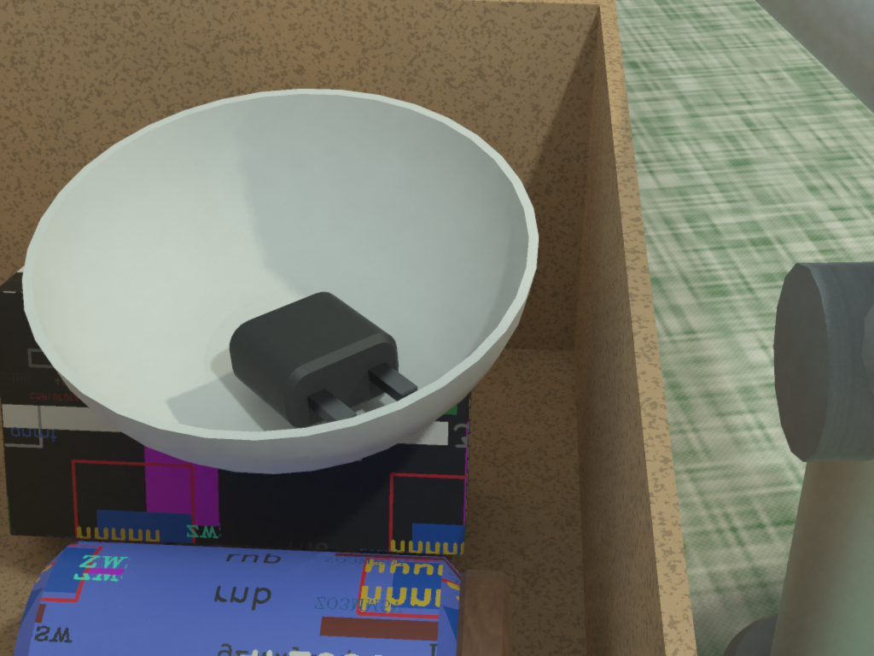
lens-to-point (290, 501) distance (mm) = 542
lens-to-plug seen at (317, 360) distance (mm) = 450
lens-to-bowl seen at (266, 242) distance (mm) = 526
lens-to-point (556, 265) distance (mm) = 658
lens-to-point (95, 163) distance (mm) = 492
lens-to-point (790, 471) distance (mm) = 617
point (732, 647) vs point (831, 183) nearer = point (732, 647)
